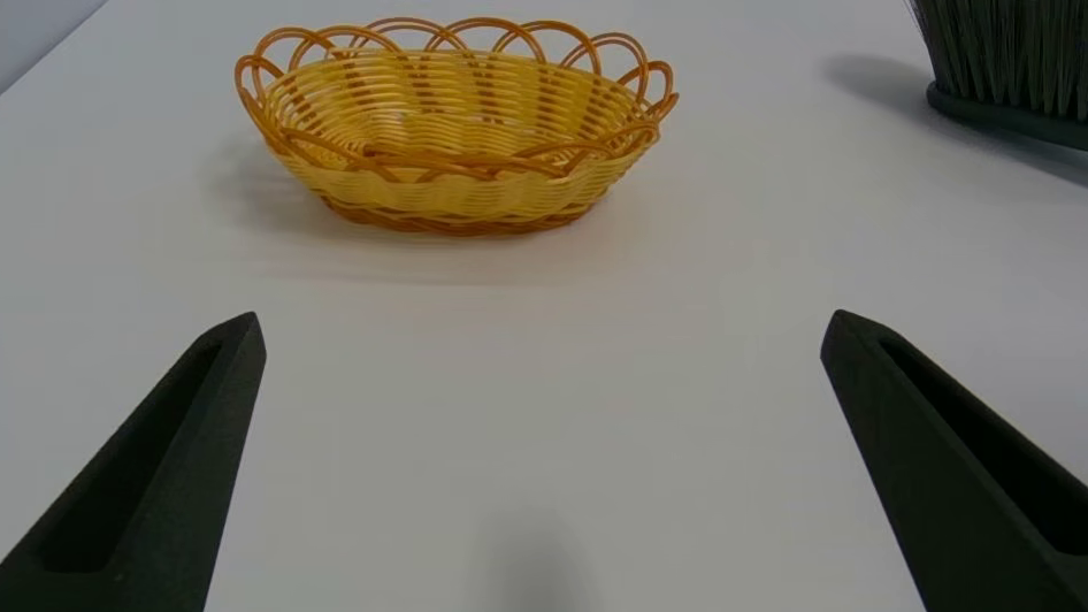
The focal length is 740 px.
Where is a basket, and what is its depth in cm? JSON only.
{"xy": [454, 130], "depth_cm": 35.5}
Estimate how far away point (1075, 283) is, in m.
0.304
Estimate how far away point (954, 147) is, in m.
0.391
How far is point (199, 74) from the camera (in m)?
0.445
